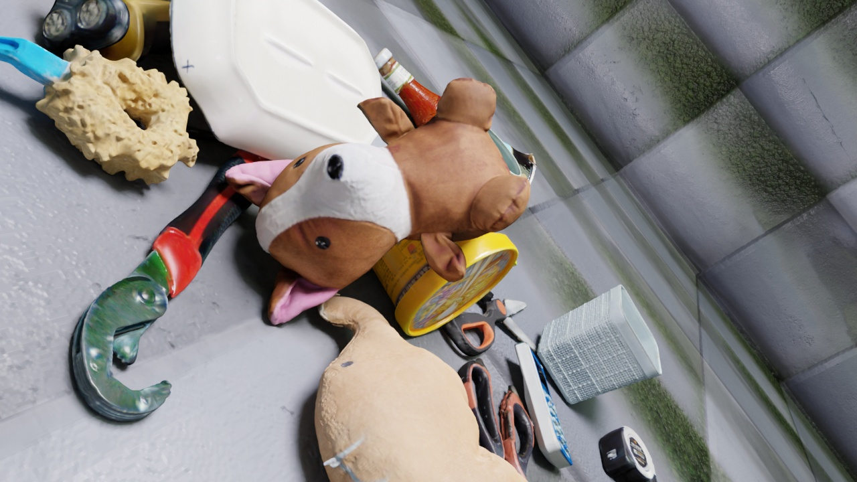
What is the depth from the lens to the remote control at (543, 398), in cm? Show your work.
Edges: (521, 342), (559, 468)
Physical size across the view: about 13.1 cm
Apparent size = sqrt((559 - 521)^2 + (468 - 342)^2) = 132 px
Focal length: about 610 px
Depth = focal length * physical size / apparent size = 610 * 13.1 / 132 = 60.5 cm
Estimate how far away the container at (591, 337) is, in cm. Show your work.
Edges: (550, 377), (648, 325)
Physical size across the view: about 12.7 cm
Apparent size = sqrt((648 - 550)^2 + (377 - 325)^2) = 111 px
Depth = focal length * physical size / apparent size = 610 * 12.7 / 111 = 69.8 cm
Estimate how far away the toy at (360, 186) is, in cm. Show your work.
Edges: (269, 253), (529, 174)
Physical size across the view: about 19.0 cm
Apparent size = sqrt((529 - 269)^2 + (253 - 174)^2) = 272 px
Depth = focal length * physical size / apparent size = 610 * 19.0 / 272 = 42.6 cm
